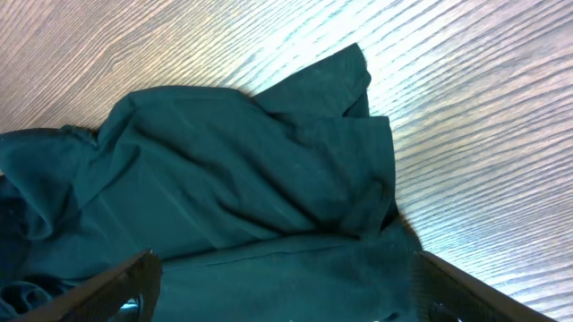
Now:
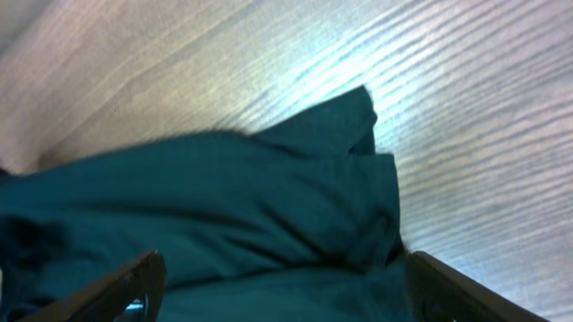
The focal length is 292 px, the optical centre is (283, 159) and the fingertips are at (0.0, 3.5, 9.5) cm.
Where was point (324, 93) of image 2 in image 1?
[314, 54]
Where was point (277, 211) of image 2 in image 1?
[270, 180]
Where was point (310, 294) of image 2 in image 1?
[304, 261]
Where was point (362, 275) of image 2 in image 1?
[356, 240]
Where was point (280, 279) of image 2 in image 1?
[274, 248]
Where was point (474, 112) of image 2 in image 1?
[472, 68]
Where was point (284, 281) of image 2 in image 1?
[277, 249]
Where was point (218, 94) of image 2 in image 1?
[203, 59]
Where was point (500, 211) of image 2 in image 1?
[496, 172]
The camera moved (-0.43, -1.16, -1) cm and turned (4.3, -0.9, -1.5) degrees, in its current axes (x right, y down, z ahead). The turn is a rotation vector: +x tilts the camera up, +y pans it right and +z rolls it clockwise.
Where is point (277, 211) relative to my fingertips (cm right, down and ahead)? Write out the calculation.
Same point in image 1: (270, 180)
Lens distortion: small
Corrected for the turn = (270, 180) rotated by (-4.3, 0.9, 1.5) degrees = (274, 202)
Parallax in y = 202 − 211 = -9 px, too small to triangulate
Depth ≈ 30.1 cm
Right of the camera = (x − centre x) × depth ÷ focal length = (277 − 283) × 30.1 ÷ 292 = -0.6 cm
Down from the camera = (y − centre y) × depth ÷ focal length = (211 − 159) × 30.1 ÷ 292 = 5.4 cm
From the fingertips = (right, down, depth) − fingertips = (-0.6, 5.4, 30.1) − (0.0, 3.5, 9.5) = (-0.6, 1.9, 20.6) cm
Is that point where the fingertips would close? no
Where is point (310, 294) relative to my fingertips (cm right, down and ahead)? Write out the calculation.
Same point in image 1: (304, 261)
Lens distortion: small
Corrected for the turn = (304, 261) rotated by (-4.3, 0.9, 1.5) degrees = (306, 287)
Parallax in y = 287 − 294 = -7 px, too small to triangulate
Depth ≈ 28.6 cm
Right of the camera = (x − centre x) × depth ÷ focal length = (310 − 283) × 28.6 ÷ 292 = 2.6 cm
Down from the camera = (y − centre y) × depth ÷ focal length = (294 − 159) × 28.6 ÷ 292 = 13.2 cm
From the fingertips = (right, down, depth) − fingertips = (2.6, 13.2, 28.6) − (0.0, 3.5, 9.5) = (2.6, 9.7, 19.1) cm
Is that point where the fingertips would close? no
